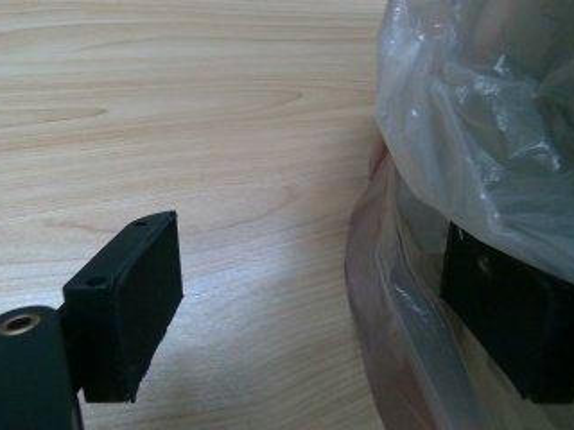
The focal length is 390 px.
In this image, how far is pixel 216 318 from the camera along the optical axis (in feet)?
0.446

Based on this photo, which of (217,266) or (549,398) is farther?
(217,266)

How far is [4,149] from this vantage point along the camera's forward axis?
153 mm

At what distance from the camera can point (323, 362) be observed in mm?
136

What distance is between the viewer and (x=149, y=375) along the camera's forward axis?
4.79 inches

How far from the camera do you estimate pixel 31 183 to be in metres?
0.148

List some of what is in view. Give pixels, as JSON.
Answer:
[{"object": "plastic bag", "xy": [513, 135]}]

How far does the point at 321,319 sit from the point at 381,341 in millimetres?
24

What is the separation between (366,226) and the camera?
6.51 inches

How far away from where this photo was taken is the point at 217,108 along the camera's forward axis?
0.625ft

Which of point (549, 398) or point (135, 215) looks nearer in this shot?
point (549, 398)

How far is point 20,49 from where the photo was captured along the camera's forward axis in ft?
0.607

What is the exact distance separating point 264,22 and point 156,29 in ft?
0.214

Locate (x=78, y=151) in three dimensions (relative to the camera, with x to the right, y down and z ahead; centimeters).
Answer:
(-8.8, -2.7, 16.0)

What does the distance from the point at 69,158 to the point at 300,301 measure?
11.1 cm

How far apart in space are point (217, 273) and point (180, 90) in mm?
100

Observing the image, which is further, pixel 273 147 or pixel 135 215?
pixel 273 147

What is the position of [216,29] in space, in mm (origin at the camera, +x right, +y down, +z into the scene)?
(-41, -108, 224)
